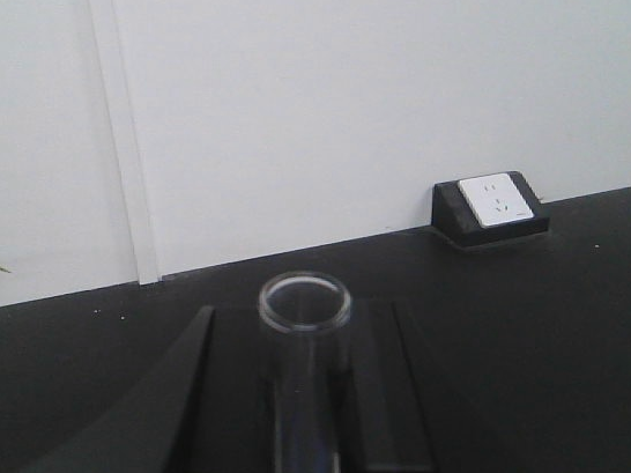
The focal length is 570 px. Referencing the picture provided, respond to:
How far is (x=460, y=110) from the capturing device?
0.836m

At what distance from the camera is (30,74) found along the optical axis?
24.64 inches

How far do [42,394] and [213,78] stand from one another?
0.400m

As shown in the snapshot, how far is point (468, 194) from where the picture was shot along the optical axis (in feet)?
2.798

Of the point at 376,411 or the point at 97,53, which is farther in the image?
the point at 97,53

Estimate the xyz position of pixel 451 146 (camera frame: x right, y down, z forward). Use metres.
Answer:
(0.203, -0.135, 0.855)

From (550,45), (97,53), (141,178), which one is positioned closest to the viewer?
(97,53)

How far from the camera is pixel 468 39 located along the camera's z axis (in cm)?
79.3

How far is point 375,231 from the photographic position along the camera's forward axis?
87.2 centimetres

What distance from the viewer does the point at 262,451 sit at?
0.083 m

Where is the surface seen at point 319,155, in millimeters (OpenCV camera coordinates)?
(6, -113, 789)

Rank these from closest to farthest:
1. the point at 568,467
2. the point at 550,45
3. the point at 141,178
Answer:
the point at 568,467
the point at 141,178
the point at 550,45

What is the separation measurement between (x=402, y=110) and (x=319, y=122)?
0.125m

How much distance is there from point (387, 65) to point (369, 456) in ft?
2.437

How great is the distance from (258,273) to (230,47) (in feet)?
0.974

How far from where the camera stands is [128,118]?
0.681 metres

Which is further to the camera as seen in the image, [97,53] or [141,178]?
[141,178]

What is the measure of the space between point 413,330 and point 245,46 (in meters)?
0.646

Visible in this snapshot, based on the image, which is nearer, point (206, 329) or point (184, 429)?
point (184, 429)

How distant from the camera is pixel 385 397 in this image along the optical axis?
3.51 inches

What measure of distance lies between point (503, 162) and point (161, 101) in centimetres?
52.9

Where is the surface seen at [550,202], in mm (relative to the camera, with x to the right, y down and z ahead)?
(387, -56, 958)

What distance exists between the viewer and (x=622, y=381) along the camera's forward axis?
1.874 ft
